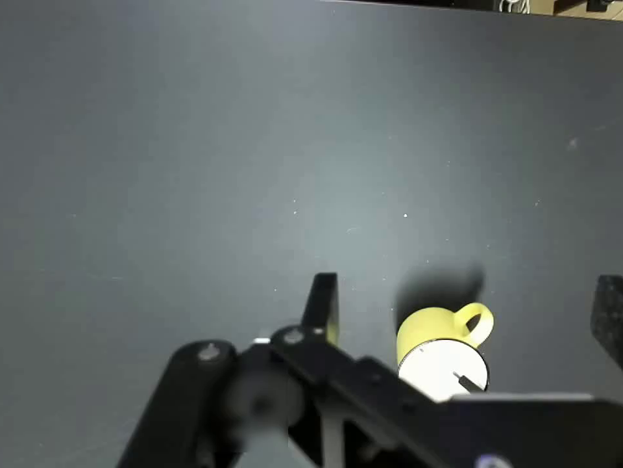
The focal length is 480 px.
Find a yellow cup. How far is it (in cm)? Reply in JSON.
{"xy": [433, 324], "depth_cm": 51.2}
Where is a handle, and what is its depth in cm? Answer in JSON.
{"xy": [473, 309], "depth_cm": 52.8}
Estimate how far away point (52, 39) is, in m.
0.457
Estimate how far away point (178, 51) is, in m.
0.465
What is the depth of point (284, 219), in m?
0.522
